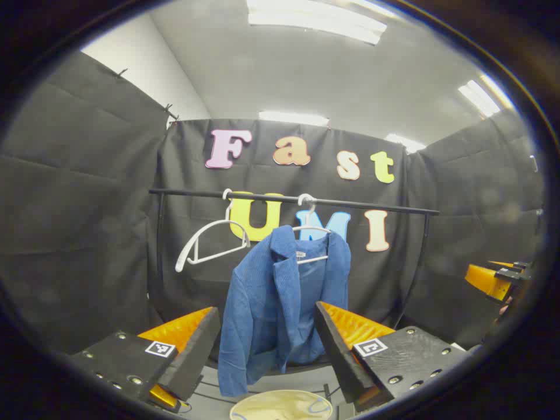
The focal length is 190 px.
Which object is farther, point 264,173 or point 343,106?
point 343,106

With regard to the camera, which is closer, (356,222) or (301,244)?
(301,244)

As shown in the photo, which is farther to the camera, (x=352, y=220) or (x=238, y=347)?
(x=352, y=220)

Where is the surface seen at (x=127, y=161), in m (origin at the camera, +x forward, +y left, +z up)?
(0.801, 0.903, 0.341)

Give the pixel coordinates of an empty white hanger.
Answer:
(210, 242)

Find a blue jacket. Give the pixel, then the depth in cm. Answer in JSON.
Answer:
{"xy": [277, 303], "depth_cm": 38.4}

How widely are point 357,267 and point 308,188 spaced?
639 mm

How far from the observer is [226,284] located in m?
0.97

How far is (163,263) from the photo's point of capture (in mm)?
942

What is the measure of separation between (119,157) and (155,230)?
22.55 inches

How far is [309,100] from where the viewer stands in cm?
225.0

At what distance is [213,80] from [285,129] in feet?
6.04

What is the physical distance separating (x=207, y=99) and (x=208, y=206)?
2386 mm

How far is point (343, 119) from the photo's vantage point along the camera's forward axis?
2.53m

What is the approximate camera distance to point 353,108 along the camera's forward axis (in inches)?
88.00

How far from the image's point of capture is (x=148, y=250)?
0.94 m

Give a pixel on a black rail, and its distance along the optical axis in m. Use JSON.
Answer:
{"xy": [294, 199], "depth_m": 0.520}

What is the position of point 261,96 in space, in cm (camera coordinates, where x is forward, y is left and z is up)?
(226.1, 23.2, 189.9)

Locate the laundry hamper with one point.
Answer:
[281,404]

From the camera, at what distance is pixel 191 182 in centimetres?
109.0

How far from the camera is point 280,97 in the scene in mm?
2262
